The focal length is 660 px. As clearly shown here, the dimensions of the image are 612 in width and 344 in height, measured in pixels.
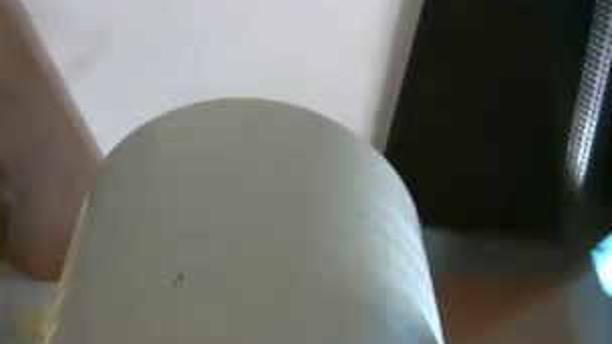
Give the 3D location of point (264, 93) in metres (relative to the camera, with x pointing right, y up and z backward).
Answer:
(-0.047, 0.085, -0.711)

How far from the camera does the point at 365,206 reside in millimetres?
104

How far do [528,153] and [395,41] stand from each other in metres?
2.115

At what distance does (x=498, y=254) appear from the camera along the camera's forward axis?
1.264m

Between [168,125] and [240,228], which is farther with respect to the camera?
[168,125]

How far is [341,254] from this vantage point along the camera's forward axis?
0.300ft

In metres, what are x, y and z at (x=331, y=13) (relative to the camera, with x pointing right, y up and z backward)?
(0.020, 0.141, -0.589)

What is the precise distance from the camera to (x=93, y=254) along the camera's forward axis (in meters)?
0.094

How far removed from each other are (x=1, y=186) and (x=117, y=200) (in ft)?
1.792

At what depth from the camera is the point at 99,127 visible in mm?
797

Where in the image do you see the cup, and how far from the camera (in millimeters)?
(246,304), 80 millimeters

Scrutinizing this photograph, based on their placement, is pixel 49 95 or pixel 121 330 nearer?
pixel 121 330

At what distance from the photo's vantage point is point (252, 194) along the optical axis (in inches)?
3.76

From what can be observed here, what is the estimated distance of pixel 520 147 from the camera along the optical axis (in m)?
2.595

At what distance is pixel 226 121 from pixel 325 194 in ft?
0.070

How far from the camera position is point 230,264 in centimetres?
8.5

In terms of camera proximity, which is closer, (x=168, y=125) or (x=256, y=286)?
(x=256, y=286)
